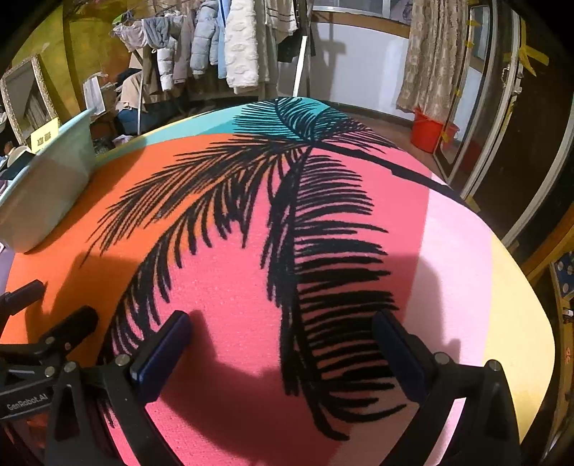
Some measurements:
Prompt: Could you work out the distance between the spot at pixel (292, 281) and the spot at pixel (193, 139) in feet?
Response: 0.8 feet

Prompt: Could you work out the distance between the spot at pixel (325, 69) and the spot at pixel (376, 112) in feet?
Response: 2.0 feet

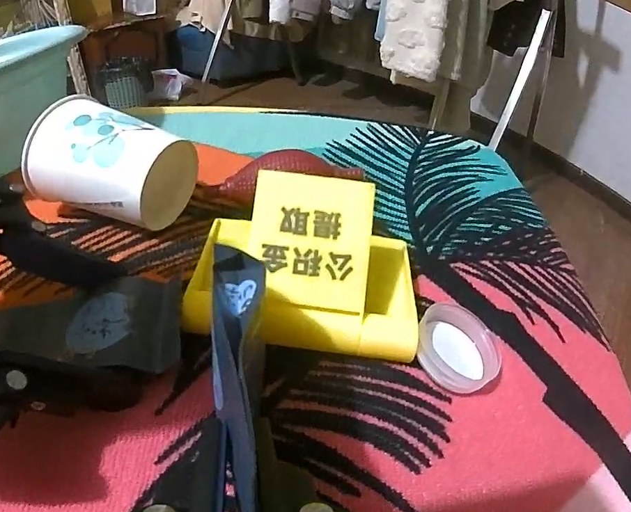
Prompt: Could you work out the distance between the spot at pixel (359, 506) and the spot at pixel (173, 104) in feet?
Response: 6.7 feet

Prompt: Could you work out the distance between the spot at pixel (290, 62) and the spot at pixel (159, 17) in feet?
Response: 2.5 feet

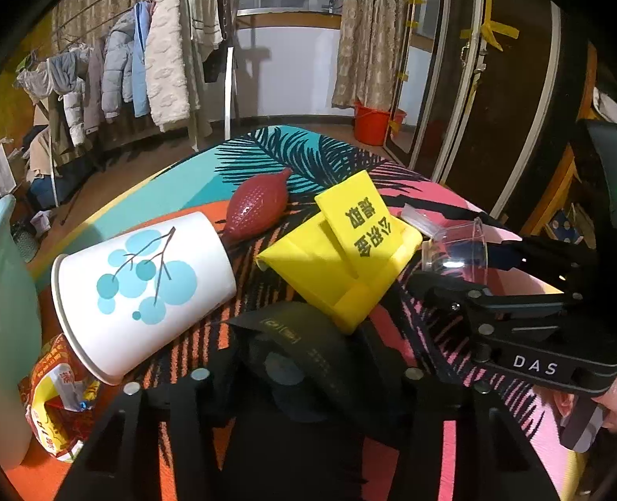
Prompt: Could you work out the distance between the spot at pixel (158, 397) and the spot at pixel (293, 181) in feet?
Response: 0.7 feet

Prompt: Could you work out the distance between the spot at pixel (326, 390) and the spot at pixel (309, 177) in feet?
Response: 0.7 feet

